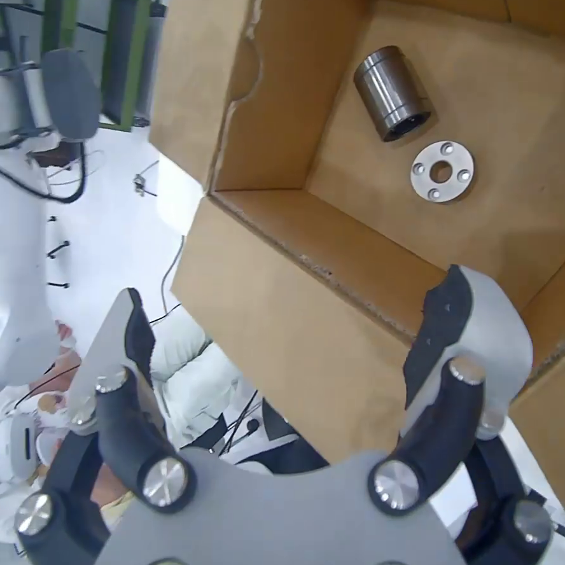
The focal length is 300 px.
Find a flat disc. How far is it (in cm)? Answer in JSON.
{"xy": [443, 171], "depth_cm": 29.6}
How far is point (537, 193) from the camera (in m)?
0.25
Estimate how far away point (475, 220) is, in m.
0.29
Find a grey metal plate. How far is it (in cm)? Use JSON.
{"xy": [291, 522], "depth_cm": 5.1}
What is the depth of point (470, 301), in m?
0.08
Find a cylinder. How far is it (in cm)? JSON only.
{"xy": [394, 102], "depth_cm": 27.2}
